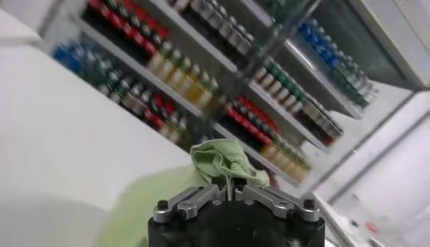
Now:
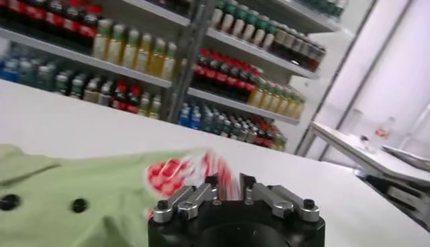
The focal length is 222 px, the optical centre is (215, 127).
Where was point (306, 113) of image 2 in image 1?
[309, 180]
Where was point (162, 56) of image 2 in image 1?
[202, 88]
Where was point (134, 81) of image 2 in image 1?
[169, 99]
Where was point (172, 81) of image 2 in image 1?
[202, 112]
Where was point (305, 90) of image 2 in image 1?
[314, 159]
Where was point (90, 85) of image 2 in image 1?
[134, 91]
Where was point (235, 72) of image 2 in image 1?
[259, 123]
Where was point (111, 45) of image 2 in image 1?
[165, 66]
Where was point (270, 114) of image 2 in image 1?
[276, 169]
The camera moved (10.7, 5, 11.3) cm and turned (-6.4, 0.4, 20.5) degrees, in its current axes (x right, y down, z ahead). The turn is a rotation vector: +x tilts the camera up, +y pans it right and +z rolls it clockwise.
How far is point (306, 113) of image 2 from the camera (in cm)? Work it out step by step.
Same point in image 1: (309, 180)
Lens distortion: small
With the camera's turn undone = (309, 180) rotated by (6.4, -0.4, -20.5) degrees = (314, 120)
Disparity in x = 314 − 306 = 8 px, too small to triangulate
Depth ≈ 164.0 cm
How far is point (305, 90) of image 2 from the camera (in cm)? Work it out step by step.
Same point in image 1: (314, 159)
Lens distortion: small
With the camera's turn undone = (314, 159) rotated by (6.4, -0.4, -20.5) degrees = (313, 98)
Disparity in x = 313 − 305 = 8 px, too small to triangulate
Depth ≈ 168.3 cm
